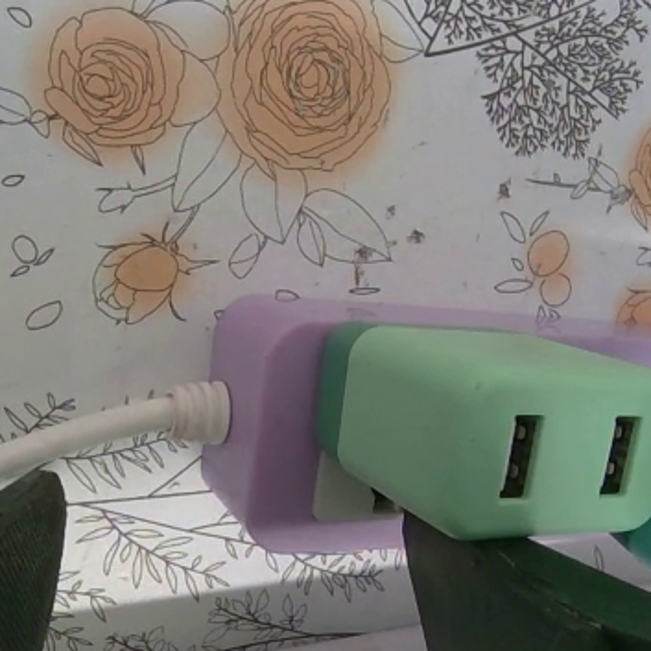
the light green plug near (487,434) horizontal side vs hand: right
